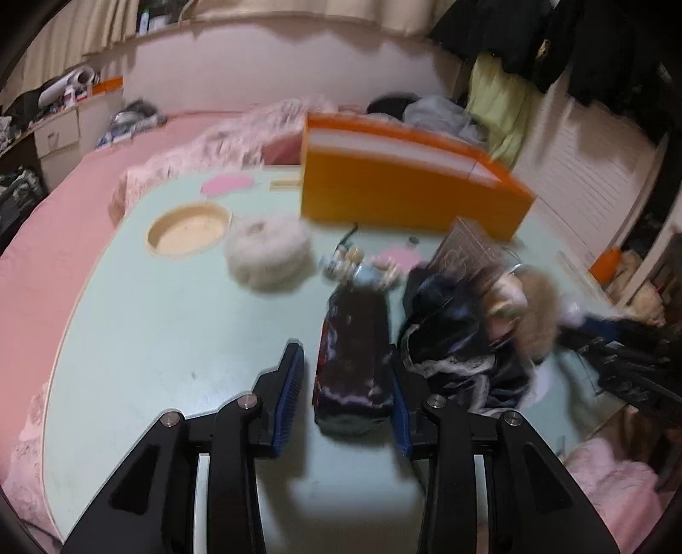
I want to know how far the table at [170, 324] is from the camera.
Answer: 13 cm.
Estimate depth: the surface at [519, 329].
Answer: 14 cm.
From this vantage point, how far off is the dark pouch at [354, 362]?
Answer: 10 cm.
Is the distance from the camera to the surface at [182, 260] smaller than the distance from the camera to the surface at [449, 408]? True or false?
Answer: False.
